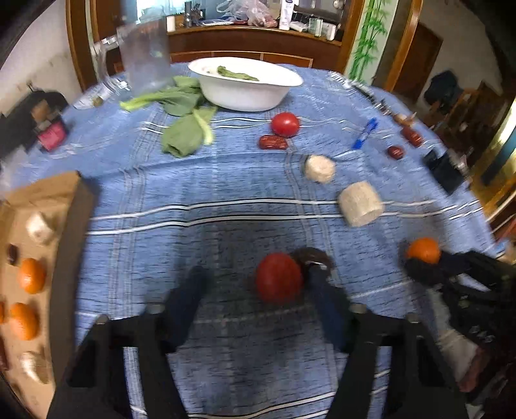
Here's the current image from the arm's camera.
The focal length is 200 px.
Question: If a printer prints this photo starting from its bottom edge, which of the red date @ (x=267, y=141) or the red tomato @ (x=278, y=274) gets printed first?
Answer: the red tomato

Question: With y measured upward from the image's bottom edge, is the y of the red tomato @ (x=278, y=274) greater than the y of the red date?
Answer: no

